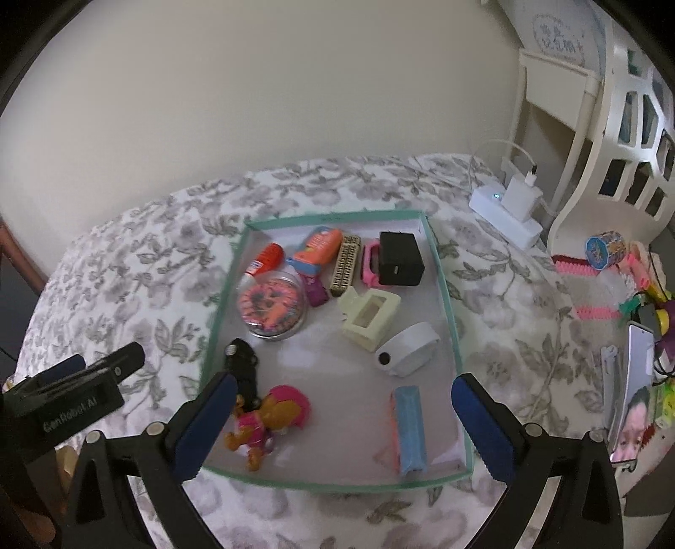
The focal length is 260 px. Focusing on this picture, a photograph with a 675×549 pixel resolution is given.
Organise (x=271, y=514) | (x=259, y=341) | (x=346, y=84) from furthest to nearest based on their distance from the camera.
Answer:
(x=346, y=84) > (x=259, y=341) > (x=271, y=514)

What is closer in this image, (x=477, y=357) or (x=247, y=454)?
(x=247, y=454)

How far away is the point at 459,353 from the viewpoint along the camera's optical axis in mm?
198

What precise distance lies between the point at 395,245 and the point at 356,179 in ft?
0.699

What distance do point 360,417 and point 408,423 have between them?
53mm

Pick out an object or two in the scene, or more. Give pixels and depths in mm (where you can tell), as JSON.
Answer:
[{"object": "blue-and-pink case", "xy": [409, 429], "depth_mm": 160}, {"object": "orange-and-blue case", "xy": [319, 249], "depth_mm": 273}, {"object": "green-rimmed tray", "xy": [444, 297], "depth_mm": 238}, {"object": "round clear tin", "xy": [272, 308]}, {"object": "black block", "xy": [399, 259], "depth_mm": 235}, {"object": "red-and-white bottle", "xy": [266, 260], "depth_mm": 289}]

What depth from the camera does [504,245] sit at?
0.972 ft

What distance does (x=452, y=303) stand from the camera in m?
0.258

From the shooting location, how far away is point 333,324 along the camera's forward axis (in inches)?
10.06

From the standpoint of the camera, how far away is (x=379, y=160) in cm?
43.9

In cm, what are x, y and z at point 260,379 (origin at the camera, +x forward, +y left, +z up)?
(23.0, 7.8, -7.7)

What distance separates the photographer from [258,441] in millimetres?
174

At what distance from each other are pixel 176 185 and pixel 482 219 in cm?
64.3

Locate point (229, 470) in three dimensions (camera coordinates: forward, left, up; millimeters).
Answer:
(177, 99, -153)

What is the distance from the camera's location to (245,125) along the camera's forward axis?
40.7 cm

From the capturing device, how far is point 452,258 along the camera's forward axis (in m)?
0.291

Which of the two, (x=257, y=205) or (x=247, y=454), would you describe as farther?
(x=257, y=205)

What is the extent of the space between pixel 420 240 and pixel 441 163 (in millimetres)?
239
